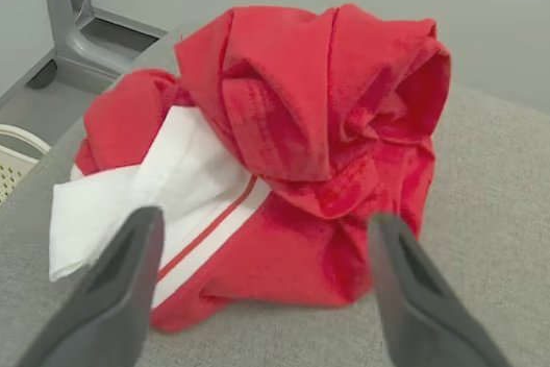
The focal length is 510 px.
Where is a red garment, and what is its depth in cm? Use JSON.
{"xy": [316, 89], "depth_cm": 22.6}
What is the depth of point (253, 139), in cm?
24.0
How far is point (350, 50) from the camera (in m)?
0.234
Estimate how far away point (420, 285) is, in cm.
8.7
